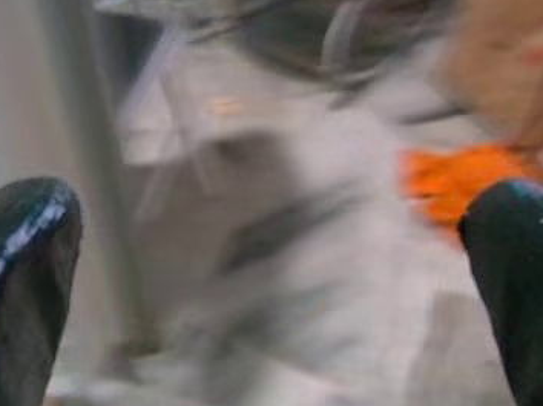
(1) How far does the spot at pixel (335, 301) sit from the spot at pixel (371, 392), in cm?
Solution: 16.5 centimetres.
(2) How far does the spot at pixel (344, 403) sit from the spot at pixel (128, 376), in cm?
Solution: 32.1 centimetres.
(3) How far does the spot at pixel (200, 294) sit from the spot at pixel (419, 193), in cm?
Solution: 47.6 centimetres.
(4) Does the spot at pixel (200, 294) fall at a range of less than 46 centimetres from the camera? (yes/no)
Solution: No.
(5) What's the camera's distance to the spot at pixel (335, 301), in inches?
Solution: 41.1 inches.
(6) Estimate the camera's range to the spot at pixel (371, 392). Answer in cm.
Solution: 93.8 centimetres.
